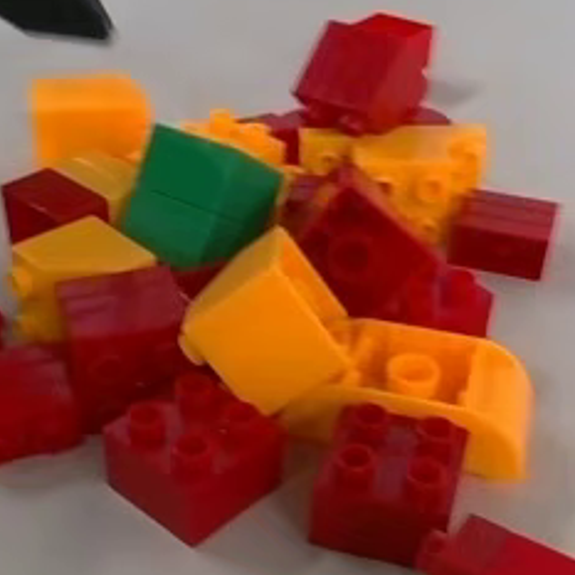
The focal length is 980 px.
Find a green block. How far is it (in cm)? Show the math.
Location: (191, 169)
Edge pixels: (145, 158), (276, 192)
Size in pixels = sqrt((276 - 145)^2 + (192 - 158)^2) = 135 px
Real size: about 4.1 cm
Depth = focal length * real size / size in pixels = 980 * 4.1 / 135 = 29.8 cm
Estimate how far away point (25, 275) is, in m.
0.274
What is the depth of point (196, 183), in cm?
28.8
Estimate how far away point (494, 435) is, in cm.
23.9
